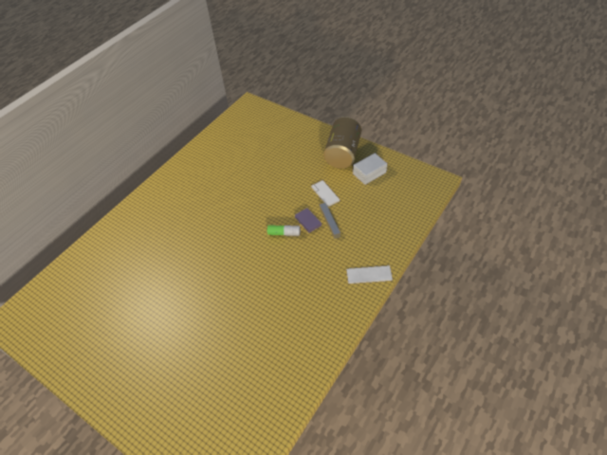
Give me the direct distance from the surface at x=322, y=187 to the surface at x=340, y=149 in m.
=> approximately 0.097 m
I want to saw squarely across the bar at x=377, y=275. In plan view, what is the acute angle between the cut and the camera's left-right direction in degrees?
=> approximately 89°
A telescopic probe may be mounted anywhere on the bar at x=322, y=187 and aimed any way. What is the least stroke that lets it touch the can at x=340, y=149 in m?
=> approximately 0.049 m
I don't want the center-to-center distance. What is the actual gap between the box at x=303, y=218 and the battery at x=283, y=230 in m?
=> approximately 0.010 m
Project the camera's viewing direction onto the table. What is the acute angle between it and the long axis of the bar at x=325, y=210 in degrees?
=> approximately 15°
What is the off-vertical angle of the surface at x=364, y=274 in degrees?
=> approximately 90°
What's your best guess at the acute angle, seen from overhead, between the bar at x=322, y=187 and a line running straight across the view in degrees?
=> approximately 59°
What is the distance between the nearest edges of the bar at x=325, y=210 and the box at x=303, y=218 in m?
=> approximately 0.013 m
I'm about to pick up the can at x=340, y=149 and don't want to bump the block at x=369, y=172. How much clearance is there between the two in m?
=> approximately 0.010 m
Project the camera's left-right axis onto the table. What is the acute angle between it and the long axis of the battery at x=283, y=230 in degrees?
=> approximately 4°
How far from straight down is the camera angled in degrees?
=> approximately 38°
